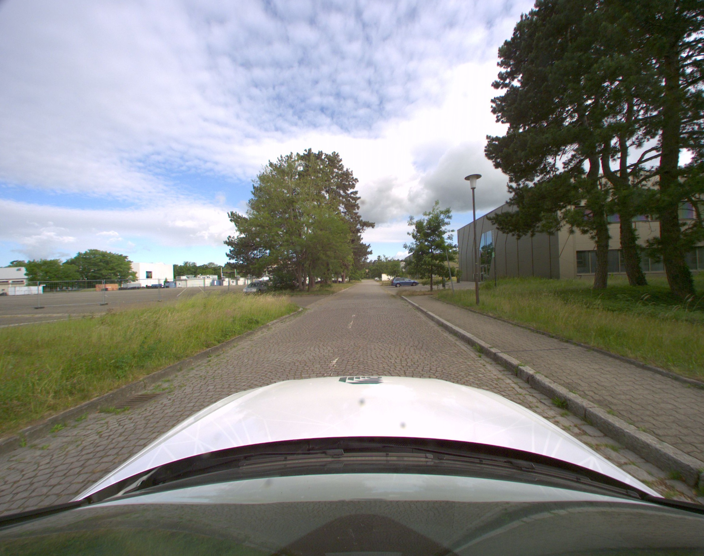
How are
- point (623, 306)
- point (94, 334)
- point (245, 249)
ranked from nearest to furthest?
1. point (94, 334)
2. point (623, 306)
3. point (245, 249)

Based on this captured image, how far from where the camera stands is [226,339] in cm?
713

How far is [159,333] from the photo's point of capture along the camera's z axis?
232 inches

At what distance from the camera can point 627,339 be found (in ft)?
15.5

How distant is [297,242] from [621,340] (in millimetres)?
22302

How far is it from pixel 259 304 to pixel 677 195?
14.2 meters

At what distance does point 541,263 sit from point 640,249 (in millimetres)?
19261

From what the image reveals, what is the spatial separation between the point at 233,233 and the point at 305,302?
1418 centimetres

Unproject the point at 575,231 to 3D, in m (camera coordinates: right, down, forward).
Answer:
(8.06, -1.63, 9.69)

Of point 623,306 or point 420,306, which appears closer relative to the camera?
point 623,306

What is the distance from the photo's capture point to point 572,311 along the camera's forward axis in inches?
303

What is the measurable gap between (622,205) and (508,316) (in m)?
5.54

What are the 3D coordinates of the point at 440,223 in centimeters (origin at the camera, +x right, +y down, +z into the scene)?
(683, -430, 2157)

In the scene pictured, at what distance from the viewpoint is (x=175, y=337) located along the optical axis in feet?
19.3

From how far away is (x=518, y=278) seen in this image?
26.3 metres

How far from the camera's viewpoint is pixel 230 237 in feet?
103

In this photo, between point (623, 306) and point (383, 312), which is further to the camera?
point (383, 312)

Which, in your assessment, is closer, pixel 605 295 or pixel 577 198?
pixel 577 198

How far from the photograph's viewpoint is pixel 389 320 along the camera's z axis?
377 inches

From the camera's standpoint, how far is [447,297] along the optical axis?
48.3 ft

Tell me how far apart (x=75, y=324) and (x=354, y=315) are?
8566 millimetres

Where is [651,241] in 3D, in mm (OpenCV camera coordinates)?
(10277, -1202, 9191)

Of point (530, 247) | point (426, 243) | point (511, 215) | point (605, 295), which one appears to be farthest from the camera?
point (530, 247)
